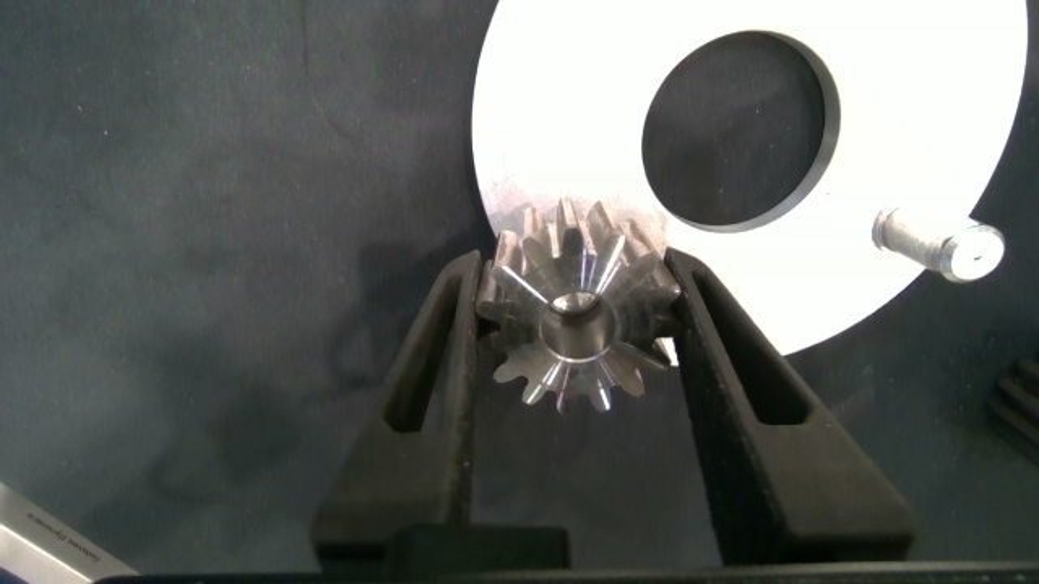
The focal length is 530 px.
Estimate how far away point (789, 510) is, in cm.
6.3
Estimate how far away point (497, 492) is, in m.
0.19
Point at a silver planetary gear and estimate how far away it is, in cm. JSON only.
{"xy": [578, 286], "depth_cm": 10.1}
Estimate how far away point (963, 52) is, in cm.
12.5
